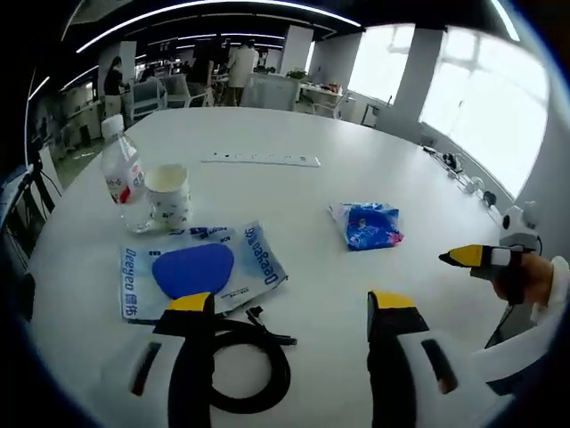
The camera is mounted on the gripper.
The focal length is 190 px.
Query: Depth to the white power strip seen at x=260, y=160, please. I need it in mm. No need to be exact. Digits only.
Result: 444
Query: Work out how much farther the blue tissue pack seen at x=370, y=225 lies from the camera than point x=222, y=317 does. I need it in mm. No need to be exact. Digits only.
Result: 152
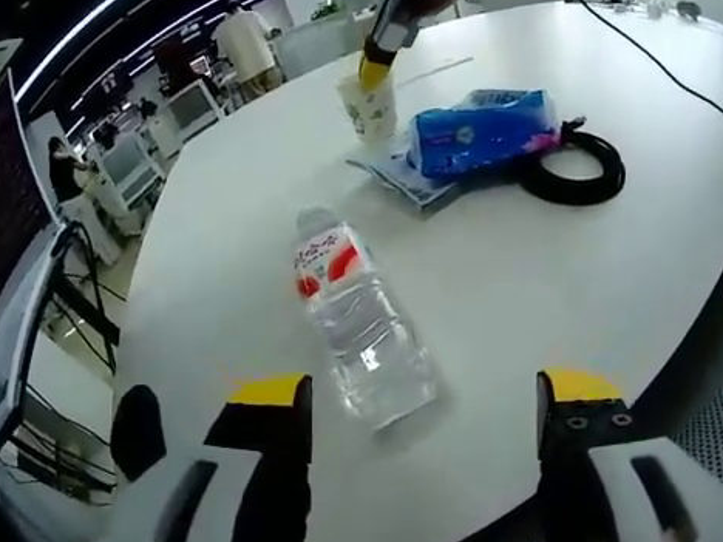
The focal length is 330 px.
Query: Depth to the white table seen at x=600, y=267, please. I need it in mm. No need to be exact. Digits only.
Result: 173
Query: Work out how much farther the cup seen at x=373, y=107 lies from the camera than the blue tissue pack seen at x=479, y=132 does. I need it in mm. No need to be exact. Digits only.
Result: 63
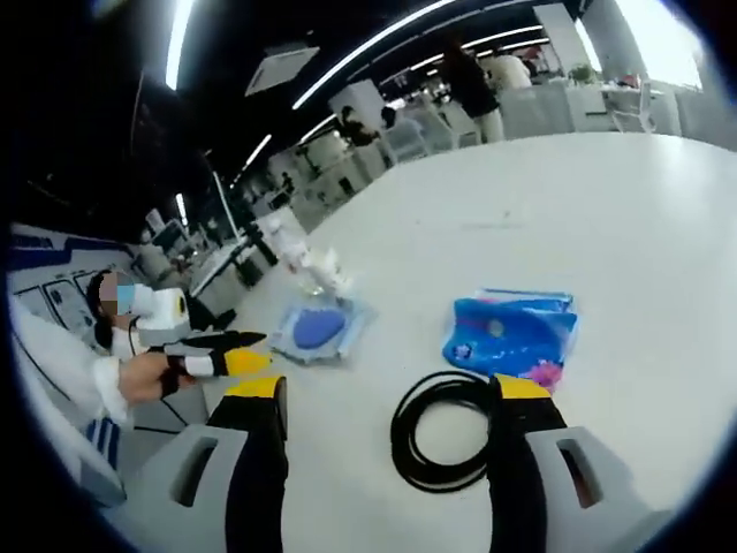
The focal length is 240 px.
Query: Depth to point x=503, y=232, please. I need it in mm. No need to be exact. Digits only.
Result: 363
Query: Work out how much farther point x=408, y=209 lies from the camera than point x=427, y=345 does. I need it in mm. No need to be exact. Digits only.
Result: 351
